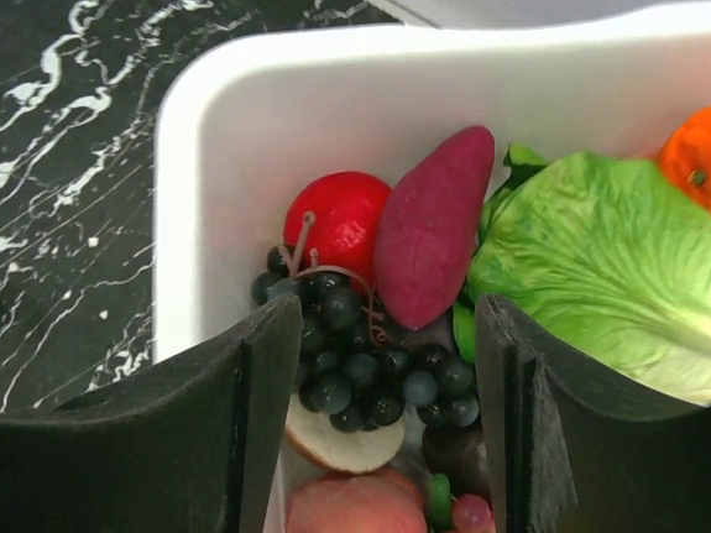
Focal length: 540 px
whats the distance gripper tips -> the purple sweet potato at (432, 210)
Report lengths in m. 0.099 m.
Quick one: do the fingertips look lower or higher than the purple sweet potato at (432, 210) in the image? Lower.
